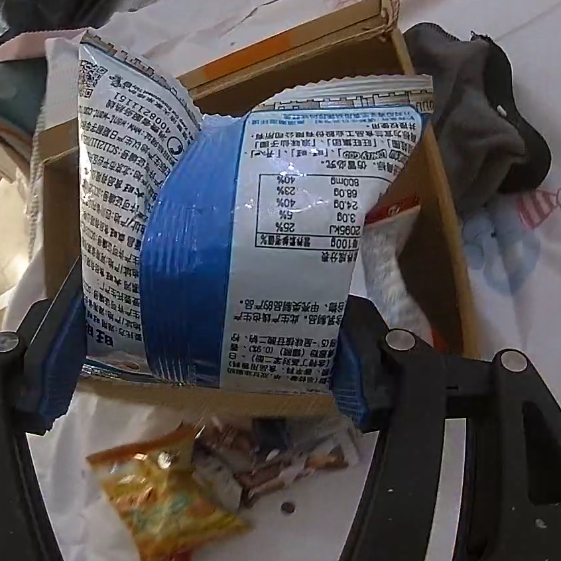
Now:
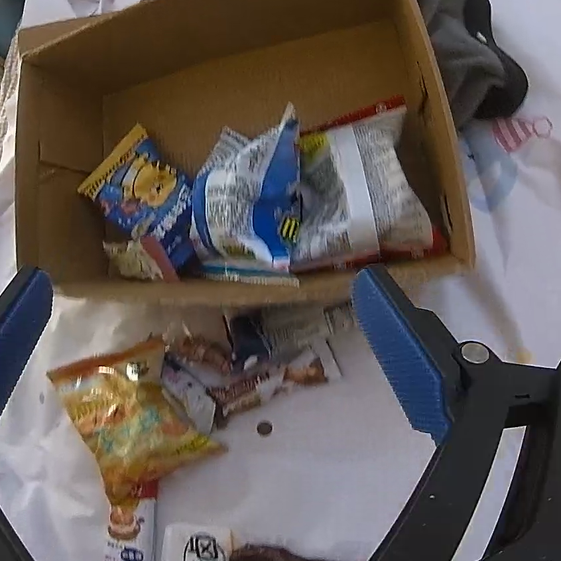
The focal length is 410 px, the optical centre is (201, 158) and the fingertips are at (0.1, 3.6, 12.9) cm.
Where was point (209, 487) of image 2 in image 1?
[236, 557]
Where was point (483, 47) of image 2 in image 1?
[502, 122]
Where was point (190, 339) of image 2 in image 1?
[219, 429]
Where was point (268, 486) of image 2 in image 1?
[293, 556]
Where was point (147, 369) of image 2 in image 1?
[178, 457]
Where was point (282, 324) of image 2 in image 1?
[304, 417]
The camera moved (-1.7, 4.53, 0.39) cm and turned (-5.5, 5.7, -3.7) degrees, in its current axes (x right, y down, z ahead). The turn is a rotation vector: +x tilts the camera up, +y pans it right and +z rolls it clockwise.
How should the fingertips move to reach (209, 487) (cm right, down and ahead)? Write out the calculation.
Match in image 1: (236, 557)
Lens distortion: too large to triangulate
Depth by eye ≈ 20.1 cm
Right of the camera ≈ 0.5 cm
Down from the camera ≈ 21.2 cm
From the fingertips = (right, down, depth) - fingertips = (0.5, 21.2, 20.1) - (0.1, 3.6, 12.9) = (0.4, 17.6, 7.2) cm
If I closed now, would that point be between the fingertips? no
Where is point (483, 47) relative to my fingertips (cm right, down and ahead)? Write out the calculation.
Match in image 1: (502, 122)
Lens distortion: too large to triangulate
Depth by eye ≈ 23.2 cm
Right of the camera ≈ 20.0 cm
Down from the camera ≈ -7.9 cm
From the fingertips = (right, down, depth) - fingertips = (20.0, -7.9, 23.2) - (0.1, 3.6, 12.9) = (19.9, -11.5, 10.3) cm
If I closed now, would that point be between the fingertips? no
